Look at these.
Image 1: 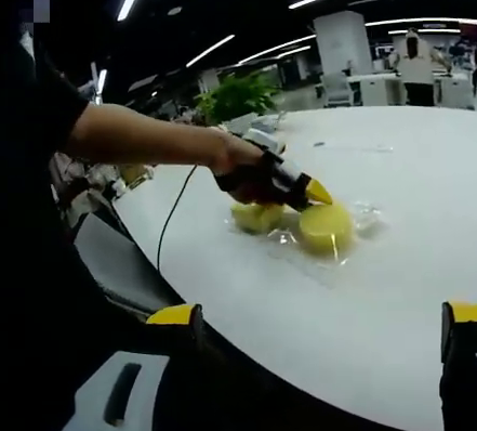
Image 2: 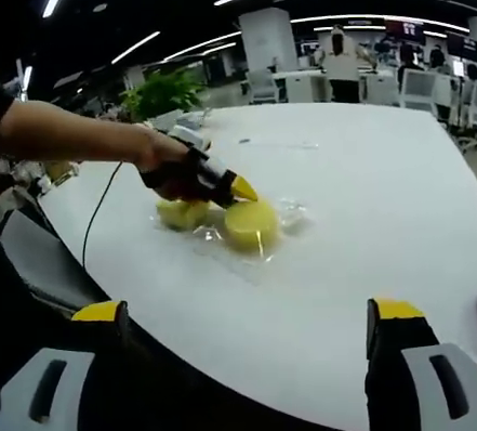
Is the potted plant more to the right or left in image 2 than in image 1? left
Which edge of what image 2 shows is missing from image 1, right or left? right
